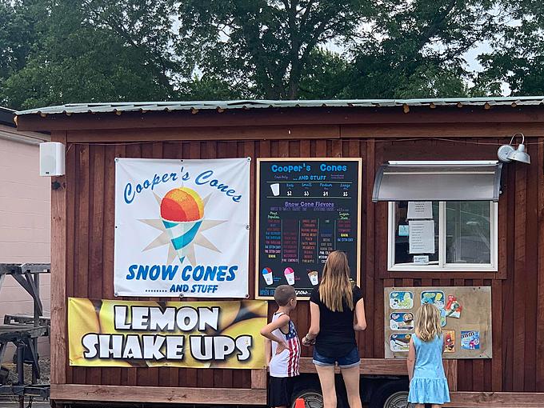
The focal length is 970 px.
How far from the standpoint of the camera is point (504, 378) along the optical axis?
9242 mm

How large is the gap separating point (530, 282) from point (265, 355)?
2692 mm

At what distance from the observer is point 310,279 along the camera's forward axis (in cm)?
955

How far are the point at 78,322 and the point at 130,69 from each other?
2648 centimetres

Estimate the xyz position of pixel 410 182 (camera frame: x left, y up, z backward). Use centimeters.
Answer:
(-134, 21, -934)

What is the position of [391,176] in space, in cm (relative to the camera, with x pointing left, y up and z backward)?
(-117, 27, -943)

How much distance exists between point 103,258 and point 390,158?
124 inches

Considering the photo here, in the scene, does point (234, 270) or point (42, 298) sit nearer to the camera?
point (234, 270)

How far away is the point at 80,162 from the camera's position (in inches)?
403

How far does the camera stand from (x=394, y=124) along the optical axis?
9.54 metres

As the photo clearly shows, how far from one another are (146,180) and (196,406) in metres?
2.36

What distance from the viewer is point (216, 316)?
9809 mm

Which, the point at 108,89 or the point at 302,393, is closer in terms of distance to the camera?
the point at 302,393

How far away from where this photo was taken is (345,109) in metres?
9.47

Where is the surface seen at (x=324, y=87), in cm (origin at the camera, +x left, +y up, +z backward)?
(-203, 450, -3754)

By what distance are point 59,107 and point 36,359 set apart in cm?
502

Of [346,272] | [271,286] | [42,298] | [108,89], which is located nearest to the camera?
[346,272]

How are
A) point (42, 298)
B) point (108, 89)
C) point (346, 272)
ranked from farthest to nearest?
1. point (108, 89)
2. point (42, 298)
3. point (346, 272)

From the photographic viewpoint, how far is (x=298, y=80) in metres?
36.9

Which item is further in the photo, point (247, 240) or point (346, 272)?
point (247, 240)

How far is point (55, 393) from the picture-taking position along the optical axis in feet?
33.1

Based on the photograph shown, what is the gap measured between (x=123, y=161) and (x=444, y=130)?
3.29m

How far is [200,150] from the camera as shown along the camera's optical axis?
10.0 metres
